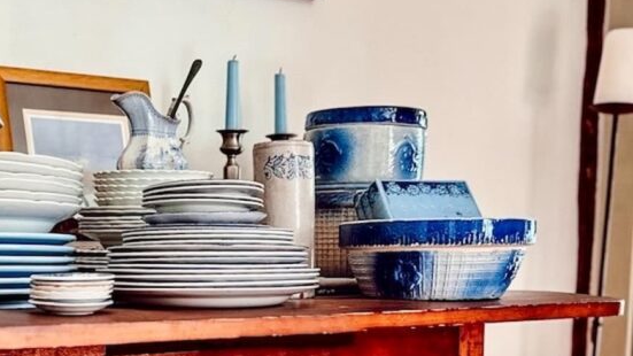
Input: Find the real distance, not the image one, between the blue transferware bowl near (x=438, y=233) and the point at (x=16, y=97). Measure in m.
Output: 0.68 m.
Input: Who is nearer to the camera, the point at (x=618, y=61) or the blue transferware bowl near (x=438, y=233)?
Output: The blue transferware bowl near (x=438, y=233).
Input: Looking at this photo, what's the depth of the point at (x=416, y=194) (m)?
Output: 1.78 m.
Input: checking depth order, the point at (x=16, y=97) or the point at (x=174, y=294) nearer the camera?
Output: The point at (x=174, y=294).
